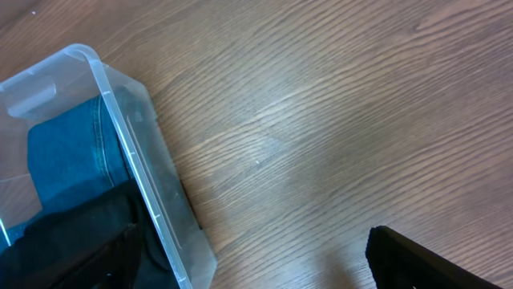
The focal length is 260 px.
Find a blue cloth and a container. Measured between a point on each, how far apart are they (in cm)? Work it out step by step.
Blue cloth: at (78, 168), depth ≈ 38.2 cm
Container: at (70, 77), depth ≈ 35.1 cm
Offset in the image plane ≈ 12.7 cm
Depth offset = 38.2 − 35.1 = 3.1 cm
Distance = √(offset in the image plane² + depth offset²) = √(12.7² + 3.1²) = 13.1 cm
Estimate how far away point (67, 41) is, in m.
0.468
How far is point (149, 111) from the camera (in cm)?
42.7
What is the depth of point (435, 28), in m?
0.377
